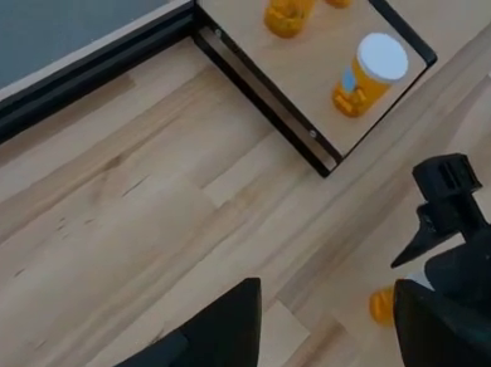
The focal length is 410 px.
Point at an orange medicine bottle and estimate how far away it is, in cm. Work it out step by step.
Location: (379, 64)
Opposite edges: (353, 60), (385, 92)
Span in the image = sqrt((385 - 353)^2 + (92 - 60)^2) = 45 px
True span ≈ 3.8 cm
Depth = focal length * true span / span in the image = 410 * 3.8 / 45 = 34.6 cm
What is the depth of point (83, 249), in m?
0.325
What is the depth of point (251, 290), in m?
0.096
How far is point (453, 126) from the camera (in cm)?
49.2
